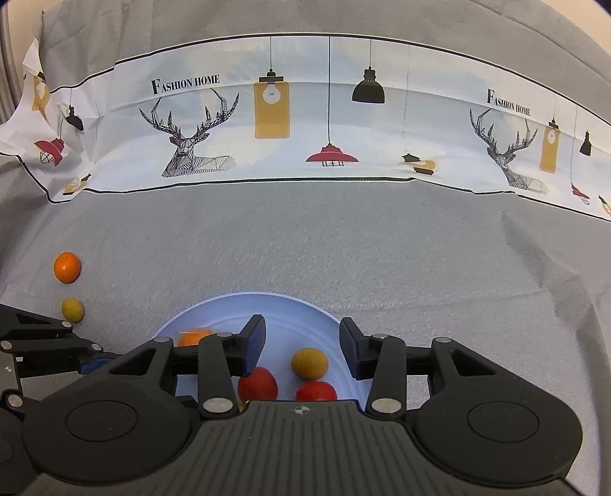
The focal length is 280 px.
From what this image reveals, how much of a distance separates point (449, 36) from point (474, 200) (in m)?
0.308

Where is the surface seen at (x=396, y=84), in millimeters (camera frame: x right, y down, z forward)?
(167, -302, 421)

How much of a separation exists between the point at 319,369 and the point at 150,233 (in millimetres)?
269

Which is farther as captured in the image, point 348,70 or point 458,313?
point 348,70

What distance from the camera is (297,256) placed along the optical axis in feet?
1.028

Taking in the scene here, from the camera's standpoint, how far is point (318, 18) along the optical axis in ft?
1.174

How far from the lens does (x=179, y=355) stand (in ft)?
0.284

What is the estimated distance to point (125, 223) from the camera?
347 millimetres

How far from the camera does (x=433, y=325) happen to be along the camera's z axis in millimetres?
256

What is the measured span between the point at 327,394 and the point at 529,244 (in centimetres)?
34.6

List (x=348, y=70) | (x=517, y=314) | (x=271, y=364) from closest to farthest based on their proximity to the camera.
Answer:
(x=271, y=364) < (x=517, y=314) < (x=348, y=70)

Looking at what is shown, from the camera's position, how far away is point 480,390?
56 millimetres

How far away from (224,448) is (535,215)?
52.9cm

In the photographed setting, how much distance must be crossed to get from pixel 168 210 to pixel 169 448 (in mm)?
373

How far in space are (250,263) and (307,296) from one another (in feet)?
0.241

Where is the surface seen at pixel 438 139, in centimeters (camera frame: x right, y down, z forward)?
(26.0, -22.2, 47.2)

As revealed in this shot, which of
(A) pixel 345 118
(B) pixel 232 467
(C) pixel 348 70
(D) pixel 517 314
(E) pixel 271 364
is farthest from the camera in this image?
(A) pixel 345 118

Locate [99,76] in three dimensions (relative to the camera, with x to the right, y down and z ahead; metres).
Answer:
(-0.396, -0.353, 0.372)

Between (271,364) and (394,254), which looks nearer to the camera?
(271,364)

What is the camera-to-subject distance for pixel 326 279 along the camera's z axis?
293mm

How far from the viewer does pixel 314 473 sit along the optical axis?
3.9 centimetres

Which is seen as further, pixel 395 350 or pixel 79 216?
pixel 79 216

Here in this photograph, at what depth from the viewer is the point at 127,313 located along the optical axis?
0.852 ft
